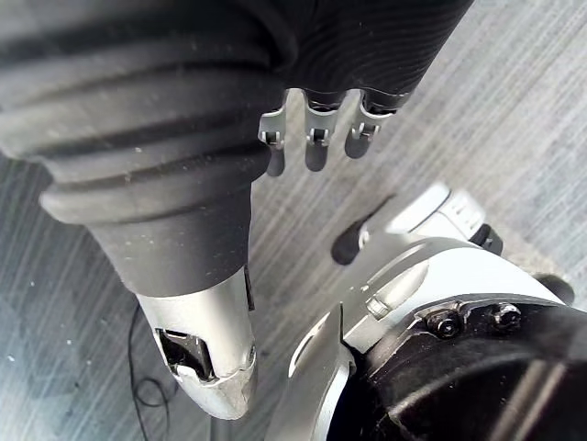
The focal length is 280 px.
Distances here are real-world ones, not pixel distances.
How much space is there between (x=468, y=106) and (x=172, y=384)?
3.216 ft

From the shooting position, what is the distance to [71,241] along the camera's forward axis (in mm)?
830

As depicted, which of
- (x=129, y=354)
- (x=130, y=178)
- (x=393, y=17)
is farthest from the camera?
(x=129, y=354)

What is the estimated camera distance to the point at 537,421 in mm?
77

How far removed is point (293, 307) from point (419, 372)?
23.26 inches

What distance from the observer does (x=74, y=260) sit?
83.6 cm

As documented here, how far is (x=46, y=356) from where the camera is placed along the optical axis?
926 mm

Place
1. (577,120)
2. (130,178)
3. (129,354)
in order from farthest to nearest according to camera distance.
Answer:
1. (129,354)
2. (577,120)
3. (130,178)

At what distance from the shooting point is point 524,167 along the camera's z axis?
1.660 feet

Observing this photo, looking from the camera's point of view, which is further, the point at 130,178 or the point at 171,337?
the point at 171,337

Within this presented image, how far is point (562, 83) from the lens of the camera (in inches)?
18.68

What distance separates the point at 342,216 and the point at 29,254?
3.243 feet

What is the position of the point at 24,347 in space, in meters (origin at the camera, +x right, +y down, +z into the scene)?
(-0.903, 0.403, 0.952)

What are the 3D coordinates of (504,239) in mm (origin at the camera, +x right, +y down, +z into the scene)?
(419, 15, 529)

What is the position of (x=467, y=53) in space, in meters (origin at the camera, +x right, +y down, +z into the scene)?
(0.334, -0.325, 0.506)

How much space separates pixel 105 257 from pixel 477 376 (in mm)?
923

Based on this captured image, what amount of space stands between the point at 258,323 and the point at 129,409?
54.4 cm

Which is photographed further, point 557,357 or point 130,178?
point 557,357

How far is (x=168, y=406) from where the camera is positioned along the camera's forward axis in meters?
0.81

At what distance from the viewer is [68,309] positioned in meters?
0.87

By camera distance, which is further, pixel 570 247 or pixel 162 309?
pixel 570 247

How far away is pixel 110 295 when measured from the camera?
817 millimetres

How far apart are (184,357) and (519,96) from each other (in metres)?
0.67
